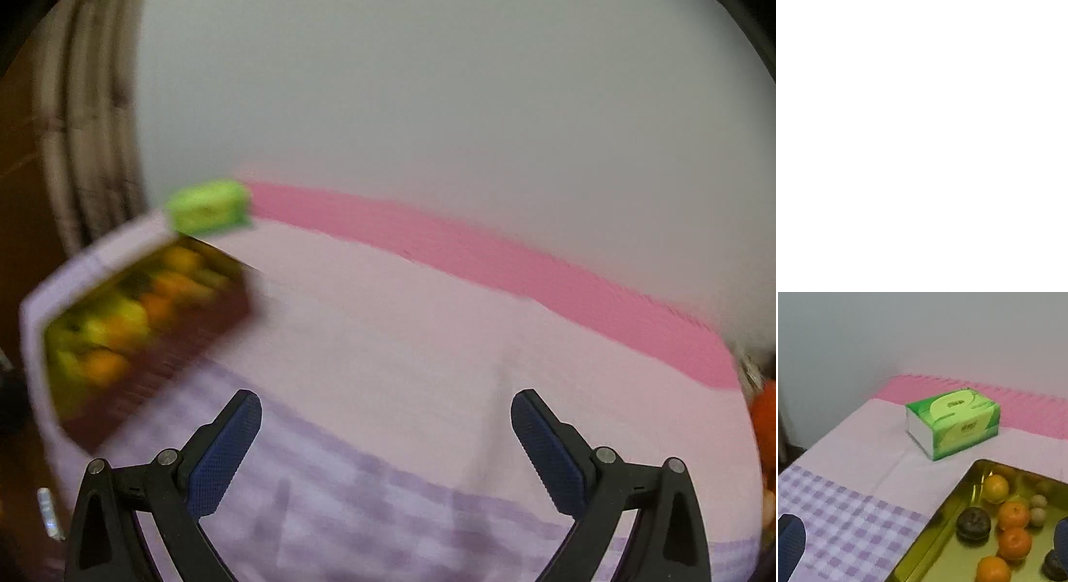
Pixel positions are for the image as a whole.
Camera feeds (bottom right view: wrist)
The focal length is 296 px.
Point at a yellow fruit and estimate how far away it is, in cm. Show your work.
Location: (996, 488)
Endpoints: (990, 503), (1001, 475)
Apparent size = sqrt((1001 - 990)^2 + (503 - 475)^2) = 30 px
Physical size: about 4.0 cm
Distance from the camera = focal length * physical size / apparent size = 296 * 4.0 / 30 = 39.5 cm
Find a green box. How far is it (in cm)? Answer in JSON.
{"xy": [952, 422], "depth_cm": 45.1}
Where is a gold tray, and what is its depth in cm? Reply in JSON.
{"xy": [927, 552], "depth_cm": 32.5}
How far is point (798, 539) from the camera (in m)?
0.095
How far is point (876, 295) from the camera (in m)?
0.668
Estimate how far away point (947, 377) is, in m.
0.713
